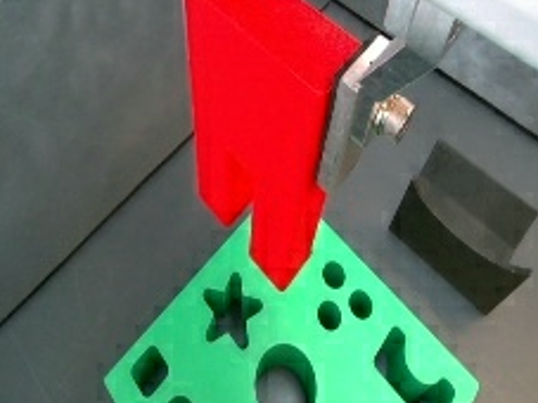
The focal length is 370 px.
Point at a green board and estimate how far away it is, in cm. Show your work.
Pixel: (183, 380)
Opposite edges: (129, 348), (446, 348)
Apparent span = 446 - 129 = 317 px
True span ≈ 28.2 cm
Distance from the camera = focal length · true span / apparent span = 370 · 28.2 / 317 = 32.9 cm
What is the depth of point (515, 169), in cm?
47.8
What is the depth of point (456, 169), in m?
0.45
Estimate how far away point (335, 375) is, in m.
0.32
